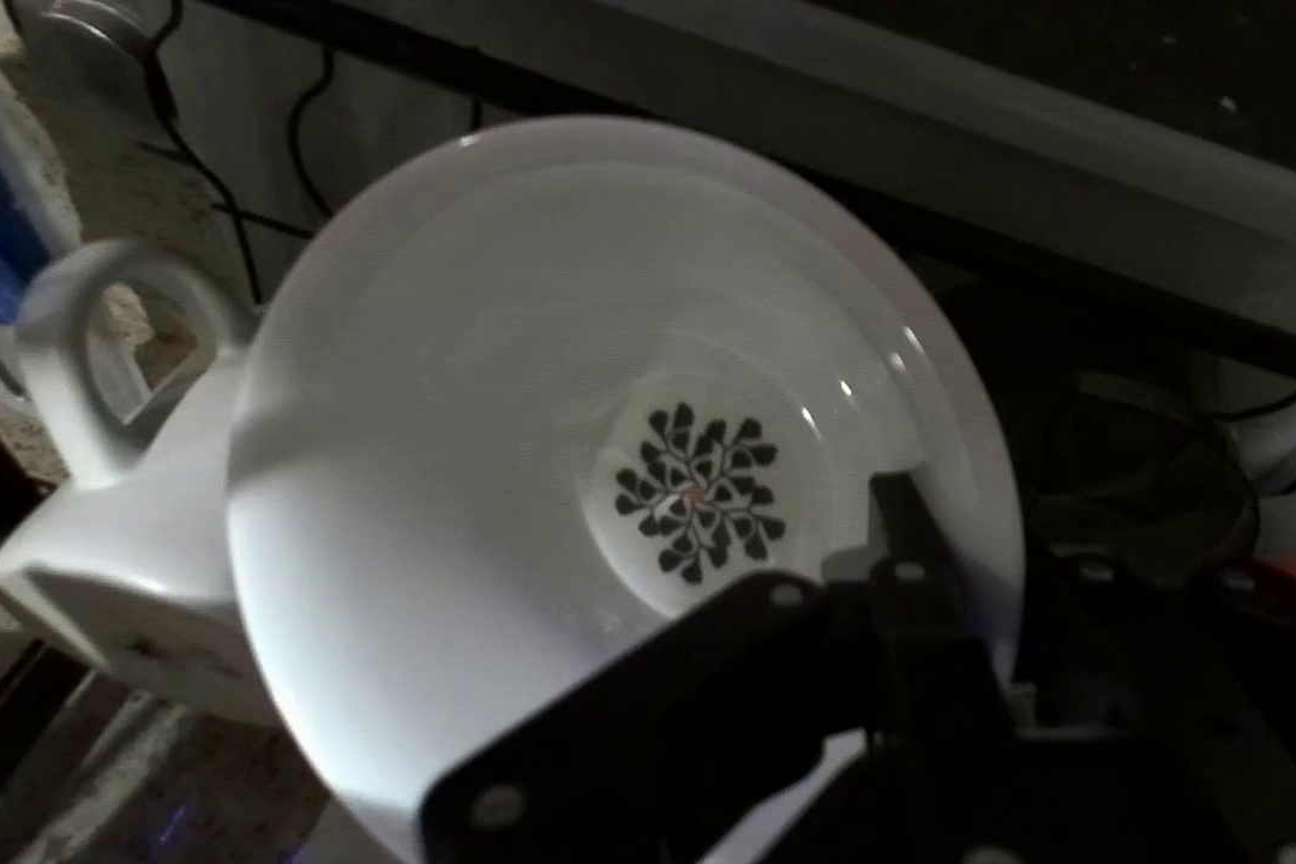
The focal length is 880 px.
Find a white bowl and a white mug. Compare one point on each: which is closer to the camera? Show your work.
White bowl: at (604, 358), depth ≈ 18.8 cm
White mug: at (114, 580), depth ≈ 21.6 cm
Comparison: 18.8 < 21.6
Answer: white bowl
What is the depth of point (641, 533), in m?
0.20
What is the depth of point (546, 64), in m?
0.21
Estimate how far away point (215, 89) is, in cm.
22.6
